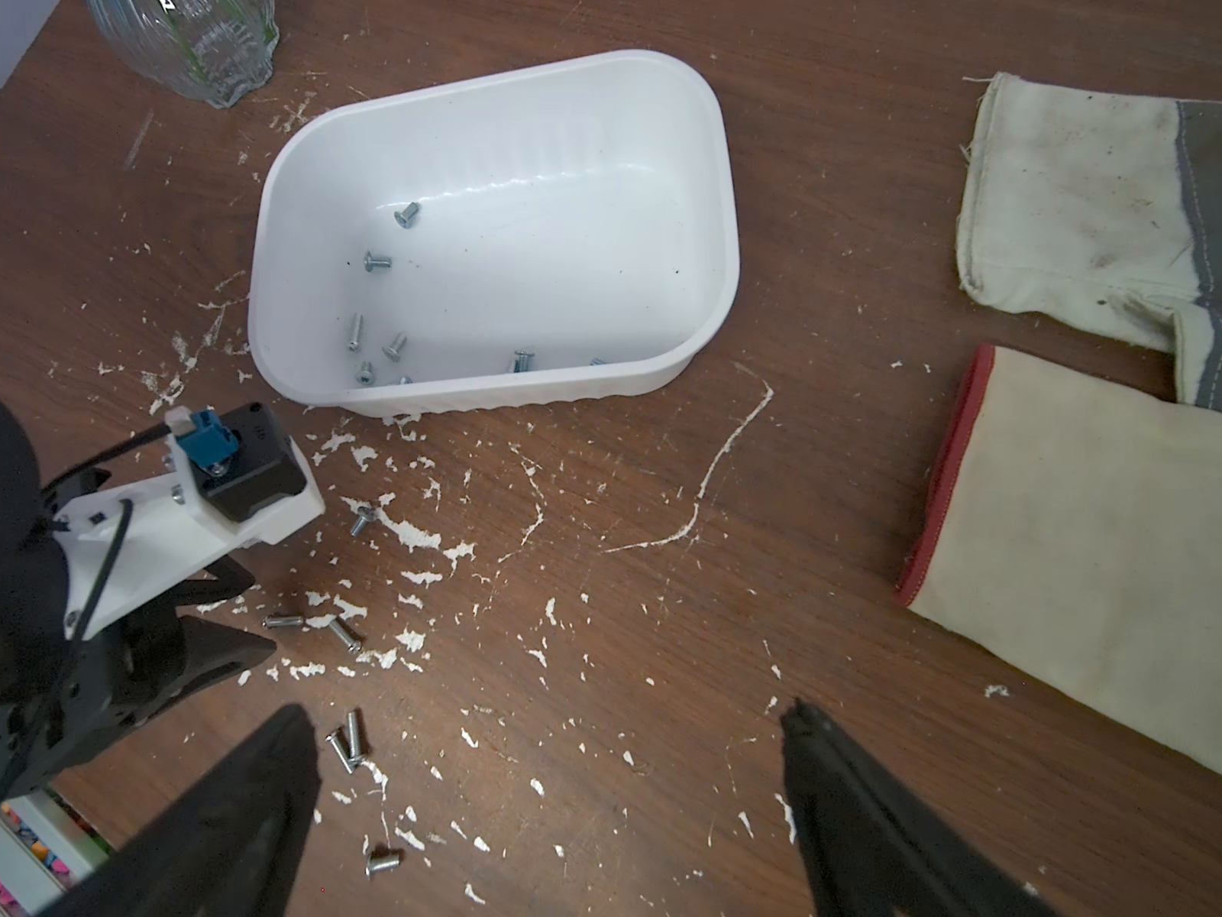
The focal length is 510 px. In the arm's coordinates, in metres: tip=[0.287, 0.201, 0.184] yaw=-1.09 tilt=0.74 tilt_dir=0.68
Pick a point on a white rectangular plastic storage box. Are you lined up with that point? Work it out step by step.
White rectangular plastic storage box: at (567, 250)
Spot straight below the gripper: (605, 644)
Offset right in the image ≈ -0.020 m
Offset up in the image ≈ 0.211 m
Image right, in the arm's axes = (cos(yaw), sin(yaw)) = (cos(-1.09), sin(-1.09)) = (0.462, -0.887)
Image up, in the arm's axes = (-sin(yaw), cos(yaw)) = (0.887, 0.462)
Move = offset right × image right + offset up × image up = -0.020 × (0.462, -0.887) + 0.211 × (0.887, 0.462) = (0.178, 0.115) m
Target = tip + move = (0.287, 0.201) + (0.178, 0.115) = (0.465, 0.316) m
Length of the move = √(0.178² + 0.115²) = 0.212 m
Lined up (within 0.02 m)? 0.212 ≥ 0.02, so no
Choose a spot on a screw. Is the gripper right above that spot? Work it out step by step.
Screw: at (389, 861)
Spot straight below the gripper: (605, 644)
Offset right in the image ≈ -0.110 m
Offset up in the image ≈ -0.099 m
Image right, in the arm's axes = (cos(yaw), sin(yaw)) = (cos(-1.09), sin(-1.09)) = (0.462, -0.887)
Image up, in the arm's axes = (-sin(yaw), cos(yaw)) = (0.887, 0.462)
Move = offset right × image right + offset up × image up = -0.110 × (0.462, -0.887) + (-0.099) × (0.887, 0.462) = (-0.139, 0.052) m
Target = tip + move = (0.287, 0.201) + (-0.139, 0.052) = (0.148, 0.253) m
Length of the move = √((-0.139)² + 0.052²) = 0.148 m
Lined up (within 0.02 m)? 0.148 ≥ 0.02, so no
